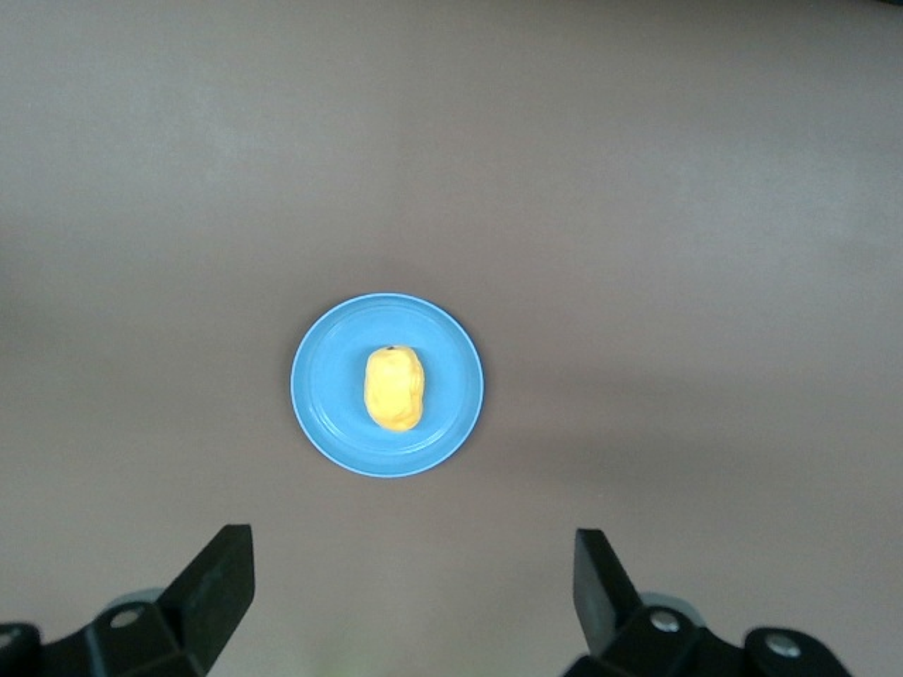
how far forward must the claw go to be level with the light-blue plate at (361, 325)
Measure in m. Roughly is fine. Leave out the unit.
0.41

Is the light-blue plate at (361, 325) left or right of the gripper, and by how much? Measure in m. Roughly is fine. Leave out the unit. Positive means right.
-0.08

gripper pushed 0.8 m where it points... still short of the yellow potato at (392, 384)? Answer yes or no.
No.

